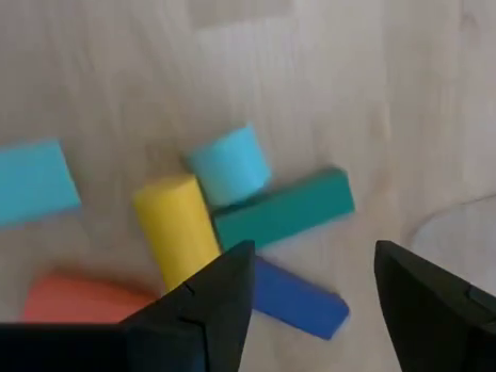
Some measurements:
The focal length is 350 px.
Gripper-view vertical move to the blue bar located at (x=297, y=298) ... down
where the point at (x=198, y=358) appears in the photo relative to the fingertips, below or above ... below
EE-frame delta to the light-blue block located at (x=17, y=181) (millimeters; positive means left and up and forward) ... [116, 12, 33]
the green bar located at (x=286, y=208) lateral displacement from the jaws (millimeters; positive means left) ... 9
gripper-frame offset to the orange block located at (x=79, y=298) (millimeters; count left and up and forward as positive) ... [102, -43, 31]
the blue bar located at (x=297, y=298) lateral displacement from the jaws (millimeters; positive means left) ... 3
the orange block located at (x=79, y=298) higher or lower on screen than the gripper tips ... lower
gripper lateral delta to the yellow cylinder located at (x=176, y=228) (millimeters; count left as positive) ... 57
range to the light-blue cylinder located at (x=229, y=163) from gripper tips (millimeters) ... 71
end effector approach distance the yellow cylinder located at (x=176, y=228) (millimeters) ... 39
